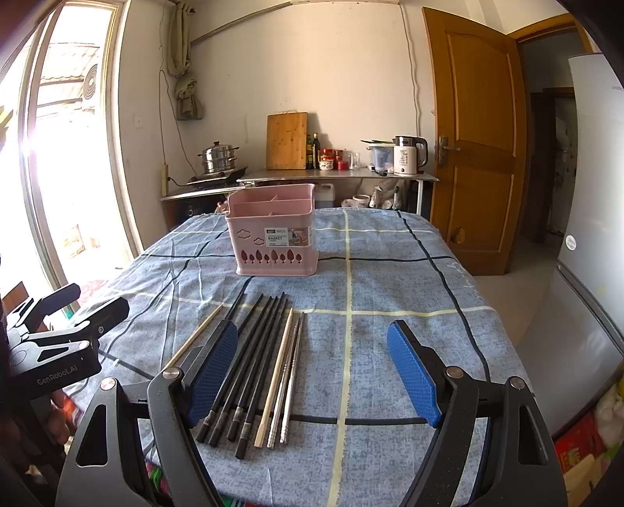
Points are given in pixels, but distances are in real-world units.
point-to-point distance point (406, 65)–point (438, 393):
200 cm
point (438, 393) camera range:
6 cm
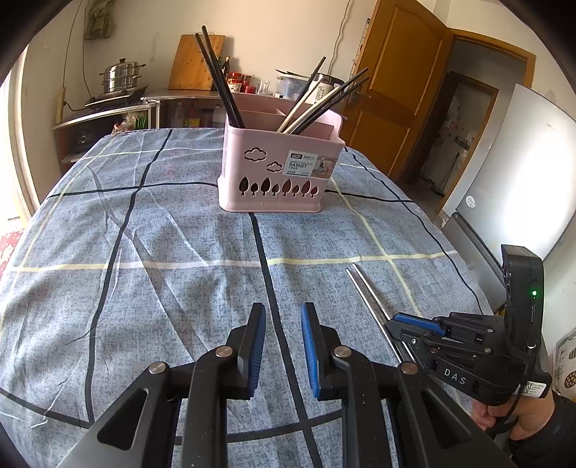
point-to-point distance point (460, 287)–point (208, 103):
159 cm
point (425, 277) camera range:
27 cm
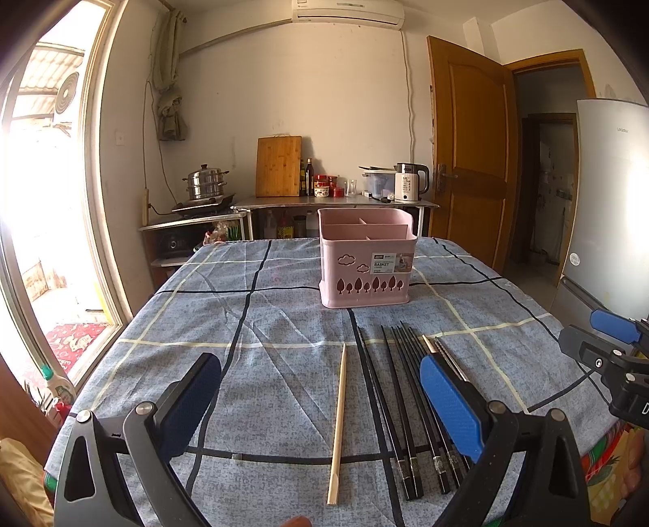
point-to-point distance point (148, 162)–point (442, 161):
189 cm
point (148, 162) camera range:
119 cm
